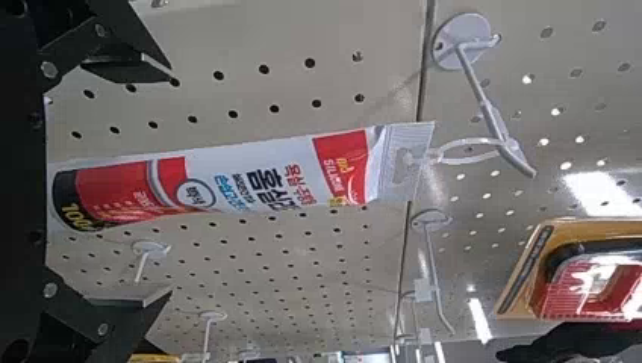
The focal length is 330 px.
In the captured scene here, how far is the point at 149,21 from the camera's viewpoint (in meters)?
0.181

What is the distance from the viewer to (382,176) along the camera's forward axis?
146mm

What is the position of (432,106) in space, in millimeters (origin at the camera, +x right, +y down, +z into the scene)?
(75, -54, 226)

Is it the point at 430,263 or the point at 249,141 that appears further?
the point at 430,263

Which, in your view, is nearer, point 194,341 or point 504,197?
point 504,197

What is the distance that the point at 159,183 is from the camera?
0.129m

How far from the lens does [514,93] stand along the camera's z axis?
0.220m

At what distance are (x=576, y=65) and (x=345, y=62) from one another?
147mm

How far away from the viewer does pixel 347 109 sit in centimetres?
22.6

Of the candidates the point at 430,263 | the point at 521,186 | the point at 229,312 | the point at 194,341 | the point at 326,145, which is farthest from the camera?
the point at 194,341

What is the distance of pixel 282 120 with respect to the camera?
9.07 inches

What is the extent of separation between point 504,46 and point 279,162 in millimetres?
163

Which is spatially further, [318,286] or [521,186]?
[318,286]

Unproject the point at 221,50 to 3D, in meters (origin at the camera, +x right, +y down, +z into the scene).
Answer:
(-0.060, -0.080, 0.194)

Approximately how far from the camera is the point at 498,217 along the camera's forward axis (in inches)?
12.60

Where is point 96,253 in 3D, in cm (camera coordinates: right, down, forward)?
(-23.8, 7.2, 34.1)

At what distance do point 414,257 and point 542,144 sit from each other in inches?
6.96

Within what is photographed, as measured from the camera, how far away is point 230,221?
0.310m

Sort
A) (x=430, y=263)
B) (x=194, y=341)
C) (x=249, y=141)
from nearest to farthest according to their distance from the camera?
1. (x=249, y=141)
2. (x=430, y=263)
3. (x=194, y=341)

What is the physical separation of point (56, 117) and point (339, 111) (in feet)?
0.634

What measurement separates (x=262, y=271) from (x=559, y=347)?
33.1 cm

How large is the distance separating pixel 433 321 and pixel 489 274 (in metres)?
0.154

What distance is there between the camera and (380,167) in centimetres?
13.9
